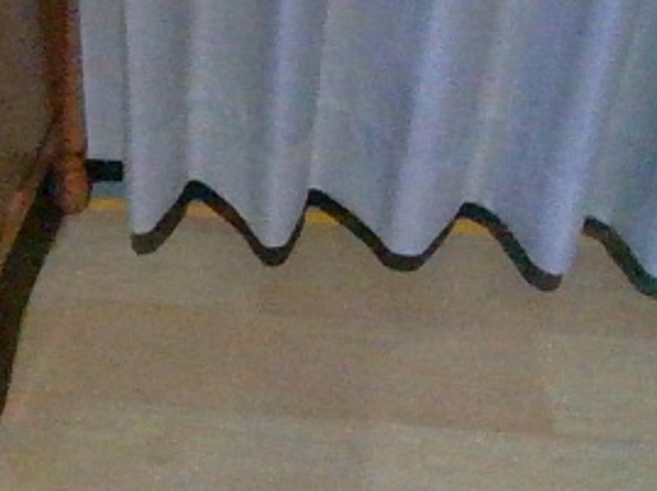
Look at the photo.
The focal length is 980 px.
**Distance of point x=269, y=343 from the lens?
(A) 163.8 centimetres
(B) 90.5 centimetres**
(B) 90.5 centimetres

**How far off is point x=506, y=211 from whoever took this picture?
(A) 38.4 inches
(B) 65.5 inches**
(A) 38.4 inches

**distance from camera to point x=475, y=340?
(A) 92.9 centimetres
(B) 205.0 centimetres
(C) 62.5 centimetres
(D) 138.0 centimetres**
(A) 92.9 centimetres

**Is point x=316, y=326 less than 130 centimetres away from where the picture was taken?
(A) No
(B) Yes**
(B) Yes

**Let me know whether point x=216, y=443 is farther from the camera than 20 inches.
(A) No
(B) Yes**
(B) Yes

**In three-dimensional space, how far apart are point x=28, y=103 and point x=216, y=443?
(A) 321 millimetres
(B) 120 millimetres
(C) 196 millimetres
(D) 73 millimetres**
(A) 321 millimetres

